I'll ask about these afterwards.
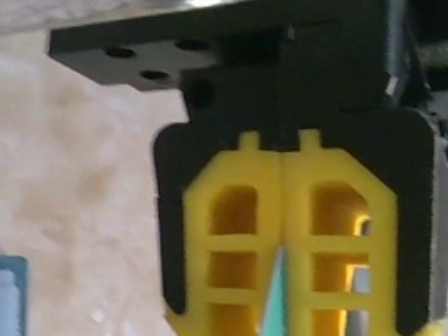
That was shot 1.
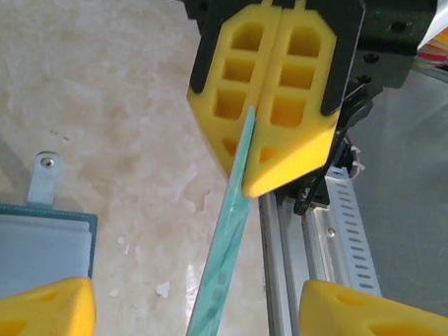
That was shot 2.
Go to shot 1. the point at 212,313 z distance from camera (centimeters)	13
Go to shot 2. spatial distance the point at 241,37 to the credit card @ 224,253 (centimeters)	7
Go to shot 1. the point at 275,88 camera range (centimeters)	12
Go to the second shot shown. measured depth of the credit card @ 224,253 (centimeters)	13
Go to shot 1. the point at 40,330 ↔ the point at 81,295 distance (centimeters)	3
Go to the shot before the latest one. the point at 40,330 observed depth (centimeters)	33
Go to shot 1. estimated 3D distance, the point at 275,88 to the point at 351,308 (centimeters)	4
